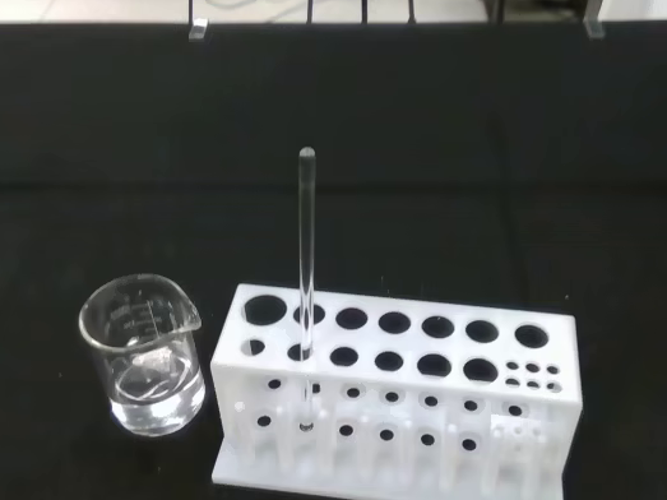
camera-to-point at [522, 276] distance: 661mm
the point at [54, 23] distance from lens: 1008mm
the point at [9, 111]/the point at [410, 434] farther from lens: the point at [9, 111]
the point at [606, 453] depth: 535mm
